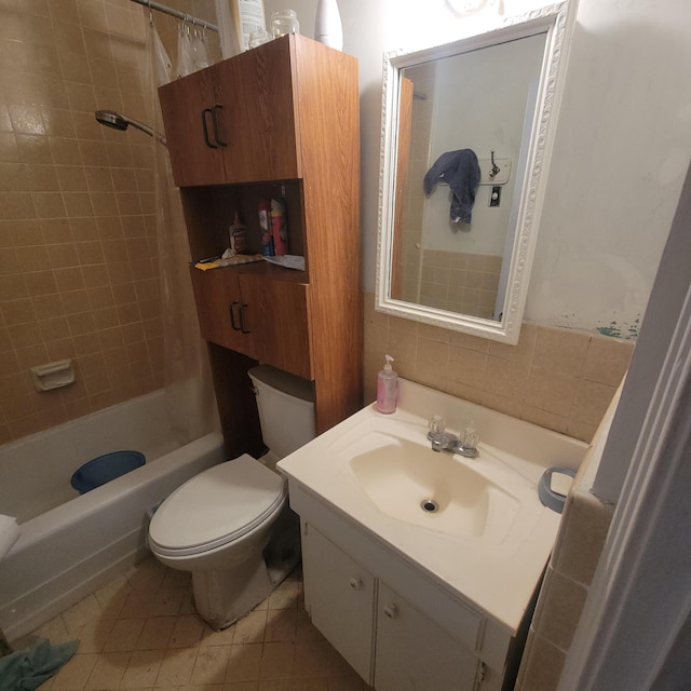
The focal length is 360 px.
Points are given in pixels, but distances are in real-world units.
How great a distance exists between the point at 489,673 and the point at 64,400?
2026 millimetres

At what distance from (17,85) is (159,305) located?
1.03 metres

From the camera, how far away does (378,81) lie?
978 millimetres

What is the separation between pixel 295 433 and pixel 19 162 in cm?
158

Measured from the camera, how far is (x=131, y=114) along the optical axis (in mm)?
1717

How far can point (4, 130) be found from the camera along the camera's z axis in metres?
1.42

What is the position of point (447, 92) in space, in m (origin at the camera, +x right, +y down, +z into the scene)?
(0.25, -0.63, 0.89)

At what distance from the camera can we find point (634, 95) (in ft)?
2.14

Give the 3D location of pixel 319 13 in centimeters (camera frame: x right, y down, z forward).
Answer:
(-7, -86, 93)

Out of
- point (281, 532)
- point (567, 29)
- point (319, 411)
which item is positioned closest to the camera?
point (567, 29)

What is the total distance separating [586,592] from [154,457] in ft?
6.97

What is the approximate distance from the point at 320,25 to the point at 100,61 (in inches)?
50.4

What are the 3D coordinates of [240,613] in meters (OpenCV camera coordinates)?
(-0.38, 0.98, 1.31)

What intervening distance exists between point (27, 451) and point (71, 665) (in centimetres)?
95

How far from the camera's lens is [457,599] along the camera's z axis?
674 millimetres

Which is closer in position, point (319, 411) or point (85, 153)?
point (319, 411)

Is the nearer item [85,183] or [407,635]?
[407,635]

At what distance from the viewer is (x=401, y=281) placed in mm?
1102

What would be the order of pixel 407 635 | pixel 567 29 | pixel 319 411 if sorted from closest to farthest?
pixel 567 29, pixel 407 635, pixel 319 411

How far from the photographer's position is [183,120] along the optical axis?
45.1 inches

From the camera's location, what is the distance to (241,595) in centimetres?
131

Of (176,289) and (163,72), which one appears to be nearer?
(163,72)

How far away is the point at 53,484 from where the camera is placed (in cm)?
176
